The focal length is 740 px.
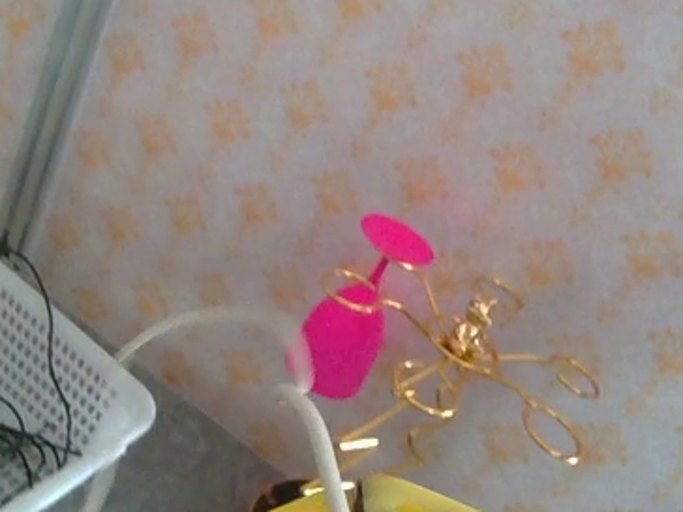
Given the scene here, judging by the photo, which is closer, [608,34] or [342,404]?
[608,34]

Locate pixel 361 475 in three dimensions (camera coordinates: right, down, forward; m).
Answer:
(0.023, 0.247, 0.835)

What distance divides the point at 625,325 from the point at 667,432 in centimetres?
11.2

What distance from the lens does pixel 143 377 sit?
2.747 feet

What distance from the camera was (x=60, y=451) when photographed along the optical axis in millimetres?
676

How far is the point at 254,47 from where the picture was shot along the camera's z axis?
29.34 inches

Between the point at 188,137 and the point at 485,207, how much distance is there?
13.10 inches

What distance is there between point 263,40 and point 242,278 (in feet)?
0.854

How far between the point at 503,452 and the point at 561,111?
0.351 m

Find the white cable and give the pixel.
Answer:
(314, 432)

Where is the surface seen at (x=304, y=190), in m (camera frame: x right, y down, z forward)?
(-0.037, -0.068, 0.768)

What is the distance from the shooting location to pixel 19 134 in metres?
0.858

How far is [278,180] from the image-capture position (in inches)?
30.62

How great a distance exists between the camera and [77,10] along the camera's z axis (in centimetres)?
78.8

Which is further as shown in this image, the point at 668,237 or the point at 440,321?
the point at 440,321

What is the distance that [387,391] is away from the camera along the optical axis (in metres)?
0.791

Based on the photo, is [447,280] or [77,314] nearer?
[447,280]

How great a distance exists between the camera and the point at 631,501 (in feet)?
2.357
